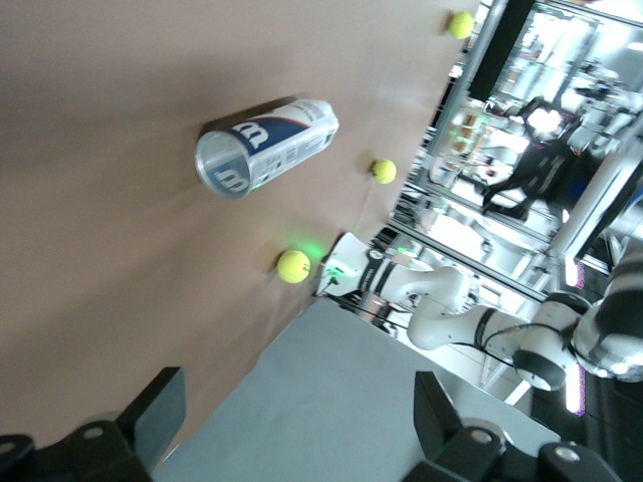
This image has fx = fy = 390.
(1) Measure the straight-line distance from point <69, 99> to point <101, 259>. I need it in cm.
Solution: 15.6cm
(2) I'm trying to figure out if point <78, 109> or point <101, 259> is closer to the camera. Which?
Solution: Point <78, 109>
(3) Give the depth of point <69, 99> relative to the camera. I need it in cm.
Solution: 27.3cm
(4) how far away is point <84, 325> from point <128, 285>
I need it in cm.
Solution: 5.6cm
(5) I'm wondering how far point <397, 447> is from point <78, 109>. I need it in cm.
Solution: 99.2cm
